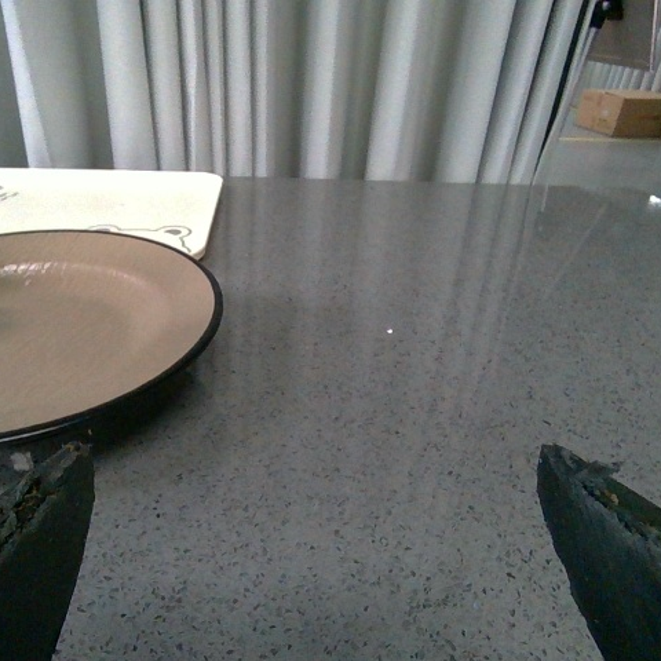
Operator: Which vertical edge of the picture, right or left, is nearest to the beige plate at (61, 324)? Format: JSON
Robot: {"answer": "left"}
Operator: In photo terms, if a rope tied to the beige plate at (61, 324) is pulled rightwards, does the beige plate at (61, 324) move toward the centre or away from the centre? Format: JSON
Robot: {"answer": "toward the centre"}
